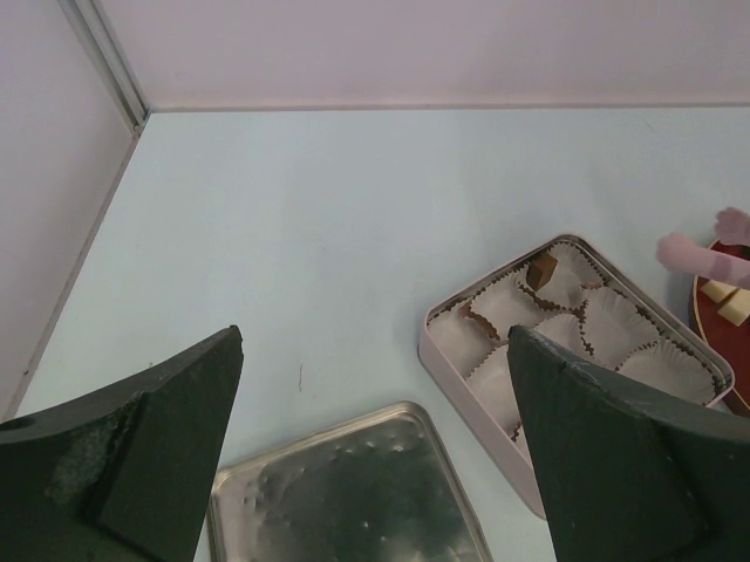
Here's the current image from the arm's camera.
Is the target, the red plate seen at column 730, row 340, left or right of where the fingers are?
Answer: Right, as far as I can tell.
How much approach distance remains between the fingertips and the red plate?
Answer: 142mm forward.
